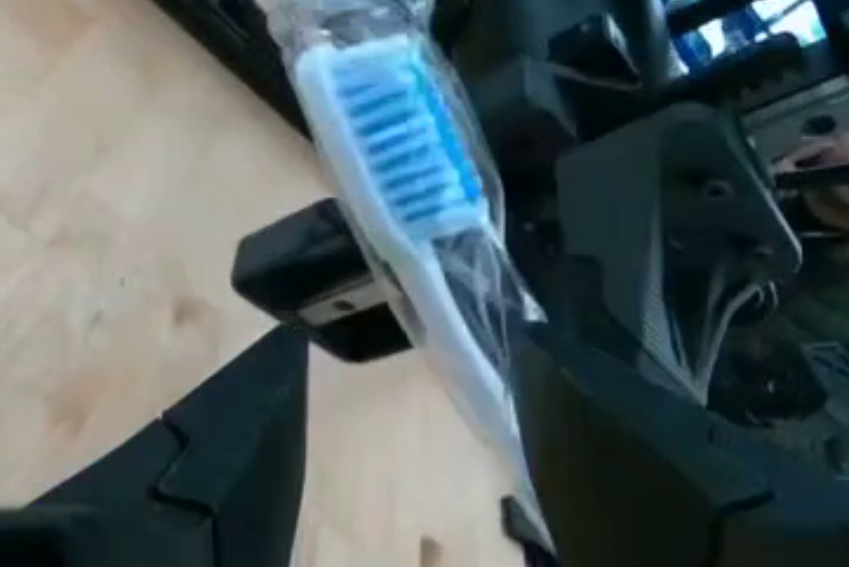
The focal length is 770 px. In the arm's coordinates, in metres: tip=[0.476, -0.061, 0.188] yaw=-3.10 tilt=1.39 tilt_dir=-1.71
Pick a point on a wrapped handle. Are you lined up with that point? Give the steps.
Wrapped handle: at (469, 337)
Spot straight below the gripper: (408, 347)
Gap right in the image: about 0.006 m
Gap up in the image: about 0.002 m
Image right, in the arm's axes = (cos(yaw), sin(yaw)) = (cos(-3.10), sin(-3.10)) = (-0.999, -0.042)
Image up, in the arm's axes = (-sin(yaw), cos(yaw)) = (0.042, -0.999)
Move = gap right * image right + gap up * image up = 0.006 * (-0.999, -0.042) + 0.002 * (0.042, -0.999) = (-0.006, -0.002) m
New position = tip + move = (0.476, -0.061) + (-0.006, -0.002) = (0.470, -0.063) m
Length of the move = sqrt((-0.006)^2 + (-0.002)^2) = 0.006 m
Lined up (within 0.02 m)? 0.006 < 0.02, so yes
